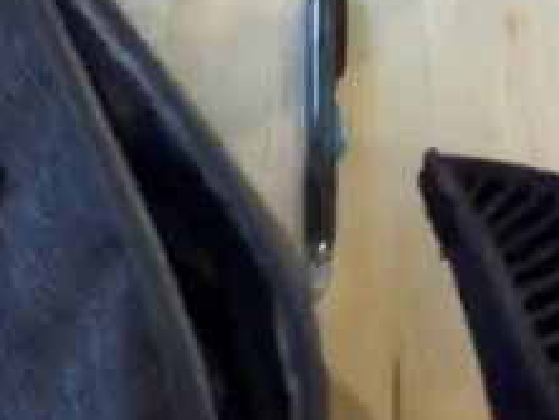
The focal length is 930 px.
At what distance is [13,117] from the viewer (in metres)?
0.238

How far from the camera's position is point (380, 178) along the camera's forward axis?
1.161 ft

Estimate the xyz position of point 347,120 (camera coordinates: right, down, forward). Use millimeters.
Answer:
(26, -35, 361)

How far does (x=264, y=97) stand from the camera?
0.355 m

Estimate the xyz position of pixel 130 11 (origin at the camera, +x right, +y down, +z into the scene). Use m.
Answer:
(-0.058, -0.078, 0.354)

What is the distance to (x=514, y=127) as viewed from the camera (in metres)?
0.380

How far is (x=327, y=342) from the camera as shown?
0.323 m

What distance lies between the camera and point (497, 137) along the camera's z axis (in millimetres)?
376

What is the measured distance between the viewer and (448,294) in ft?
1.123

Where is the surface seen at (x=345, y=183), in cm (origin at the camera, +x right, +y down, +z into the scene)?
(2.4, -1.0, 34.9)

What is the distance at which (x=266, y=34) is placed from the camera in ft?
1.200

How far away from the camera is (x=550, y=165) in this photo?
1.243 feet
